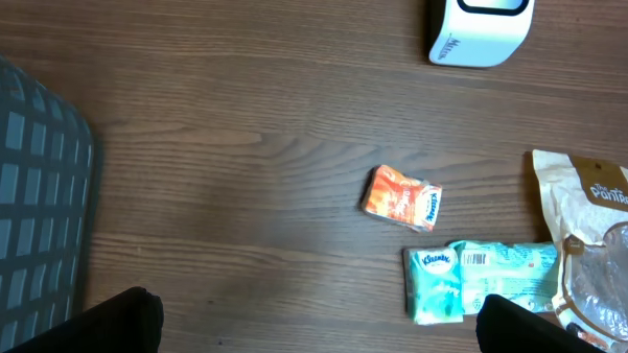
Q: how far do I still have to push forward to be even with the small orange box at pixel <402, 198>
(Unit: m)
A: It's 0.24 metres.
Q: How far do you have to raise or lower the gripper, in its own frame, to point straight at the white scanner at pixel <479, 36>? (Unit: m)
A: It's 0.06 metres up.
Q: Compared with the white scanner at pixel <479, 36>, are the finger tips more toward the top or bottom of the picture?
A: The finger tips are closer to the bottom edge than the white scanner at pixel <479, 36>.
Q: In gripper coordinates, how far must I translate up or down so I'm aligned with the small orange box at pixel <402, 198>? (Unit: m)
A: Move the gripper 0.09 metres down.
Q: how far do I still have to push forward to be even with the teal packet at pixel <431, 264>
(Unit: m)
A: It's 0.21 metres.
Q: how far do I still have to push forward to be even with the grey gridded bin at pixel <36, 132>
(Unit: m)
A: It's 0.16 metres.
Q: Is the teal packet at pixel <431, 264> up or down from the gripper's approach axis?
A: Go down.
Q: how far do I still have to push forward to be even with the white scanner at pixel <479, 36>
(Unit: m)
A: It's 0.30 metres.
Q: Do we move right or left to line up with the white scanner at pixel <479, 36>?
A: It's right for the white scanner at pixel <479, 36>.
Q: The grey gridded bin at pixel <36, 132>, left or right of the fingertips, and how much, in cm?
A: 20 centimetres left, approximately.
